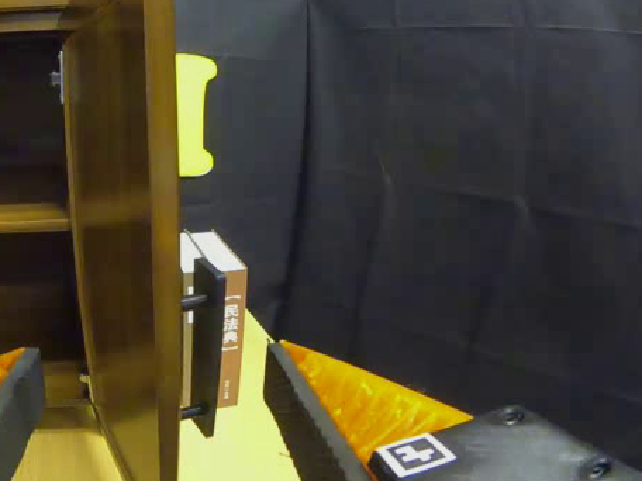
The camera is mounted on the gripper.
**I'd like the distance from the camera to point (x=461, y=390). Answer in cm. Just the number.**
99.1

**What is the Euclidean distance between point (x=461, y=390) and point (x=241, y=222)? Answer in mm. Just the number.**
755

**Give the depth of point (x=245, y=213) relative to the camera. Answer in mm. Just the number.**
1186

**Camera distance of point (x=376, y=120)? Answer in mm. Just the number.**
1057

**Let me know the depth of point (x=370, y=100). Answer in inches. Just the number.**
41.5

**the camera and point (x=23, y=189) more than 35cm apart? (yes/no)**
Yes.

